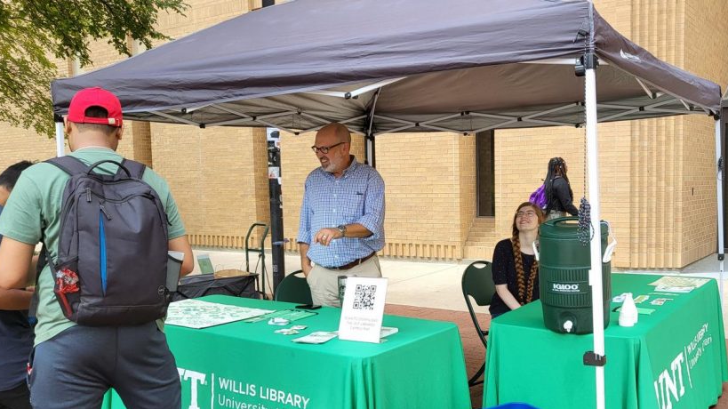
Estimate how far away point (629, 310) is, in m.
3.326
